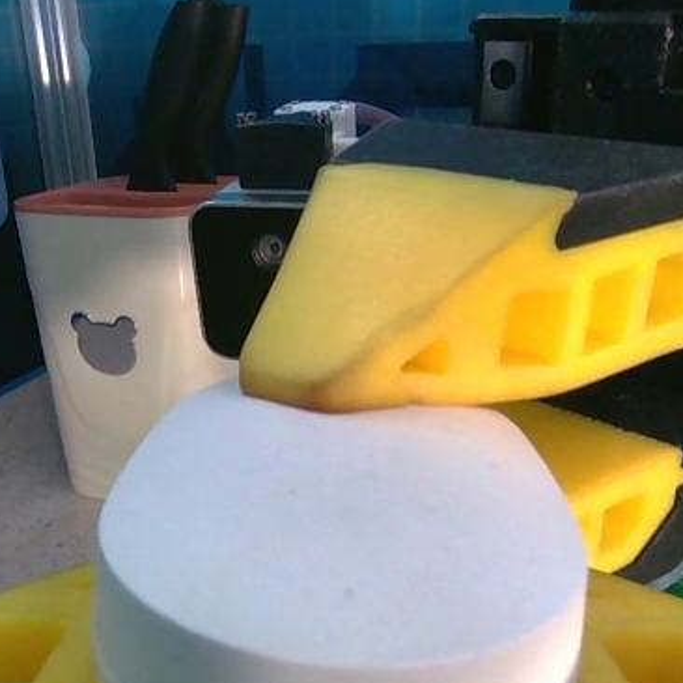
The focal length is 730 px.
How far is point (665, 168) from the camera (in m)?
0.09
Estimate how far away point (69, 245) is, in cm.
42.8
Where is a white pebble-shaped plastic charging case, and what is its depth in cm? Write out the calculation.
Pixel: (348, 592)
Opposite edges: (97, 576), (585, 576)
Span in the image = 585 − 97 = 488 px
True span ≈ 3.5 cm
Distance = focal length × true span / span in the image = 730 × 3.5 / 488 = 5.2 cm
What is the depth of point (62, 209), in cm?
42.3
